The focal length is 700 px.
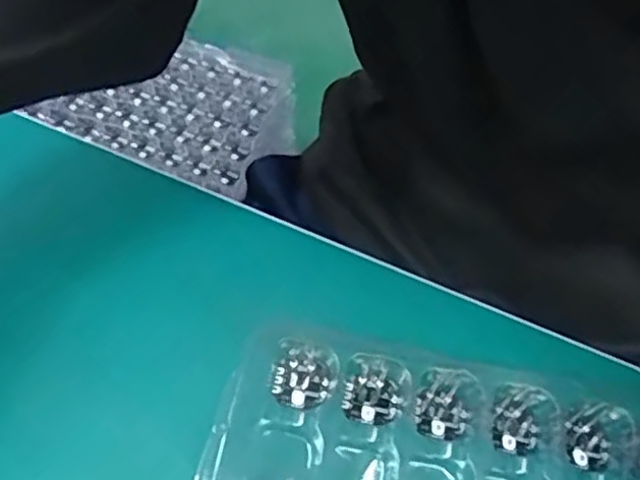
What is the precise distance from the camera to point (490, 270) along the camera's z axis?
45.3cm

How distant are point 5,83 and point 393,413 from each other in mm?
202

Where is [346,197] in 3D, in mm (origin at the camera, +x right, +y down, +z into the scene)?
(18, -29, 481)

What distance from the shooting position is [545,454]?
304 mm

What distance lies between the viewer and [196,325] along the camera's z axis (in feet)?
1.197

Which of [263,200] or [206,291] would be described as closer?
[206,291]

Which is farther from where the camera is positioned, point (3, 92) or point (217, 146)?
point (217, 146)

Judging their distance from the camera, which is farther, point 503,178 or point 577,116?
point 503,178

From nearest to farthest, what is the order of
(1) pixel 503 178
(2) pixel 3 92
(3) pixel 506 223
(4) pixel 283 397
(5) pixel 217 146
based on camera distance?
(2) pixel 3 92 → (4) pixel 283 397 → (1) pixel 503 178 → (3) pixel 506 223 → (5) pixel 217 146

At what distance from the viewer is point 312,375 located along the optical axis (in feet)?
1.025

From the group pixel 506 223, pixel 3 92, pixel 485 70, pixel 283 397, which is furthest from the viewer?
pixel 506 223

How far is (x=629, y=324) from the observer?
448mm

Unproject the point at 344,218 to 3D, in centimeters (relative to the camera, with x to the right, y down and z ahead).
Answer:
(1.7, -1.5, 47.8)

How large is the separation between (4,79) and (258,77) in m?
0.562

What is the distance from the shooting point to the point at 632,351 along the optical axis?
0.456 m

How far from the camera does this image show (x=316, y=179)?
19.65 inches

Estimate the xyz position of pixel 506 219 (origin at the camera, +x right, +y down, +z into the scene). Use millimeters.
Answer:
(114, -13, 429)

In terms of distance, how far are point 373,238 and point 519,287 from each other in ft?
0.328

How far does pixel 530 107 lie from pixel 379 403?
141 mm

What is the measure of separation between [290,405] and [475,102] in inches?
6.06

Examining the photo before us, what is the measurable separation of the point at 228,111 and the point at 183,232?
0.423m

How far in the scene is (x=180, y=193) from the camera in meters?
0.371

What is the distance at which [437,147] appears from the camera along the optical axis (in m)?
0.378
